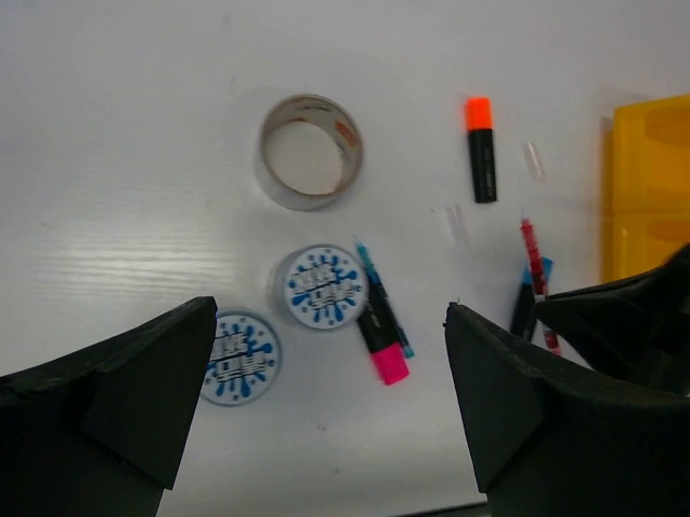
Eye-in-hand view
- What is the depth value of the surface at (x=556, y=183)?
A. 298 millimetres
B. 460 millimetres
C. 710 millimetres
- B
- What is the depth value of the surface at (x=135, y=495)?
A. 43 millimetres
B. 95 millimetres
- B
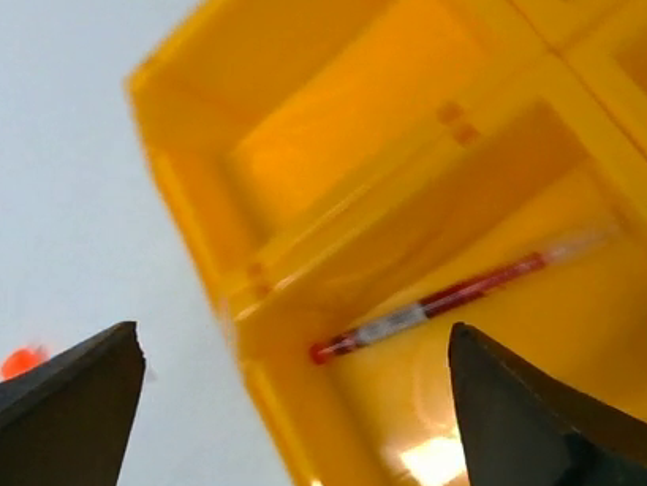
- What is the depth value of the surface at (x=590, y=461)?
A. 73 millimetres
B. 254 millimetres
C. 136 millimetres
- A
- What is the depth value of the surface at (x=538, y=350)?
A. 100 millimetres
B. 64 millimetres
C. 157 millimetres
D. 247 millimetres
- D
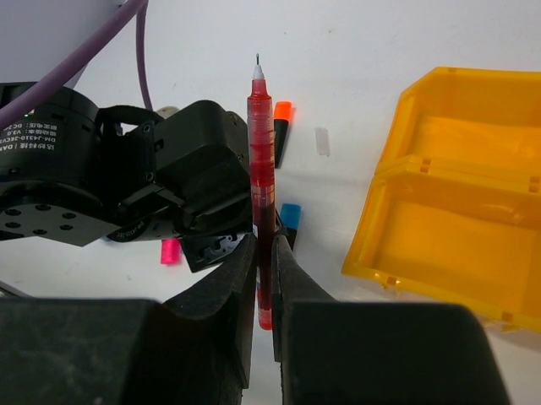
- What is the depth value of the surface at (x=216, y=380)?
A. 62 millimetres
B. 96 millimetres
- A
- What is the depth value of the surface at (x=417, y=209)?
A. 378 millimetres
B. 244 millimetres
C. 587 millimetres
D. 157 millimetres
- A
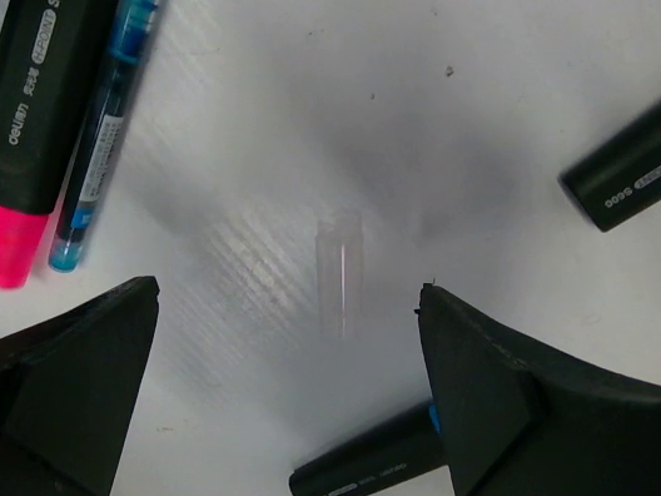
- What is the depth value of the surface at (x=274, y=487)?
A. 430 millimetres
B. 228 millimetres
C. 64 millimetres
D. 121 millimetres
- B
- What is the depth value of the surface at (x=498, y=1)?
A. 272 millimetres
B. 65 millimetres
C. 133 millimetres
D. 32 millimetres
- C
